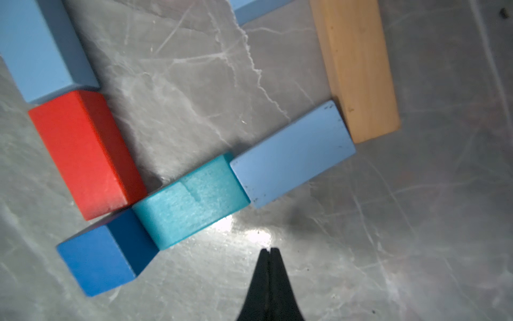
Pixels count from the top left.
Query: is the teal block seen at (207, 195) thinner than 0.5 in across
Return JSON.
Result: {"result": false}
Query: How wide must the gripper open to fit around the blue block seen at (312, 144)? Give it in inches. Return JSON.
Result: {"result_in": 1.1}
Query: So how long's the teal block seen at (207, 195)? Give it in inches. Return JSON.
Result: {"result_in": 2.3}
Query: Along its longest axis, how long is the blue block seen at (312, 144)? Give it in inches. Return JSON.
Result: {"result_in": 2.4}
